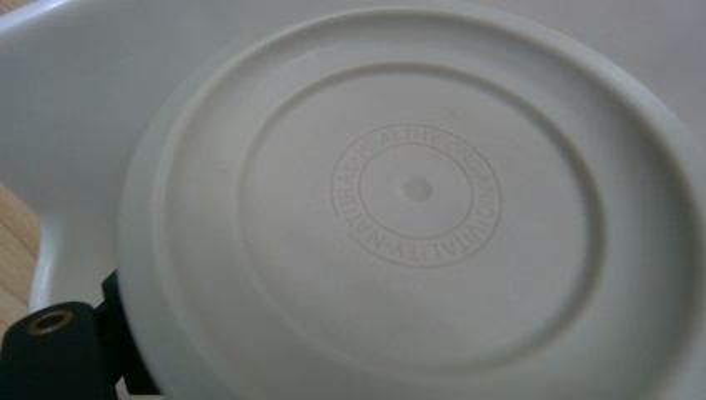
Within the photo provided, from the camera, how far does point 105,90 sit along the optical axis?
0.07 meters

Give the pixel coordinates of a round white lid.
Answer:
(417, 217)

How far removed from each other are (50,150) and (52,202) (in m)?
0.01

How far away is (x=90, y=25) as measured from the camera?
0.07m

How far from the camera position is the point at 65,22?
6.3 cm

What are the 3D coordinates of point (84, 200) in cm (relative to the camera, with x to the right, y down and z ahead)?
(-6.0, 0.0, 8.0)

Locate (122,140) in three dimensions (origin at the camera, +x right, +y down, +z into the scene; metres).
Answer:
(-0.050, -0.013, 0.079)

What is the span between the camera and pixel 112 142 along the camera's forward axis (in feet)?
0.27

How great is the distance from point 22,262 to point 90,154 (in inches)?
3.26

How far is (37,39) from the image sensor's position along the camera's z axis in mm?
61

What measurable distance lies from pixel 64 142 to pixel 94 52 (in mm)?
19

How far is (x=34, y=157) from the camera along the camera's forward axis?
68mm

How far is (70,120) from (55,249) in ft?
0.09

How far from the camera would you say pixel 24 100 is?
0.06m

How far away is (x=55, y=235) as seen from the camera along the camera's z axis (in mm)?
77
